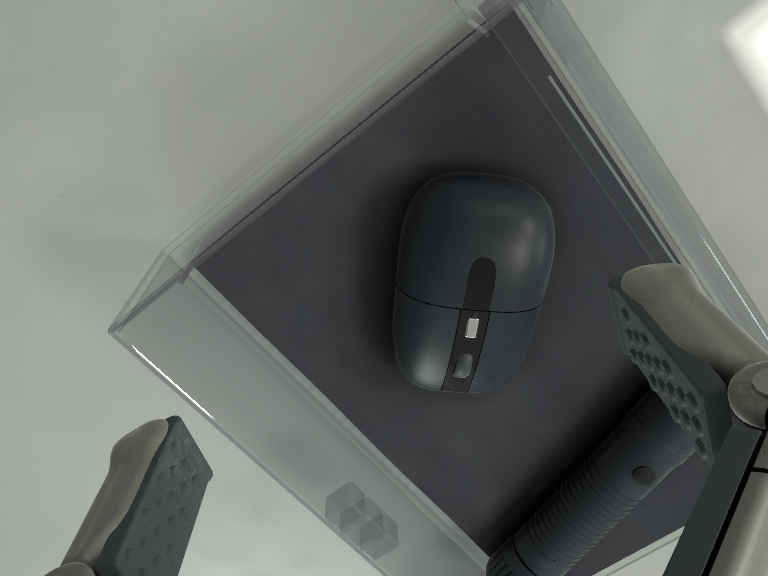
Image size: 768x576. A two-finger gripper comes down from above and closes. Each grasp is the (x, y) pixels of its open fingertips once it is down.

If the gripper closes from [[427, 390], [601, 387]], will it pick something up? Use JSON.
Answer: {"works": false, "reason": "slips"}

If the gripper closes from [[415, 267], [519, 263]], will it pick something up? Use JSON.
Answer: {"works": false, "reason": "too_narrow"}

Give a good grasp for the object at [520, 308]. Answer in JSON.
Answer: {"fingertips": [[369, 277], [561, 283]]}

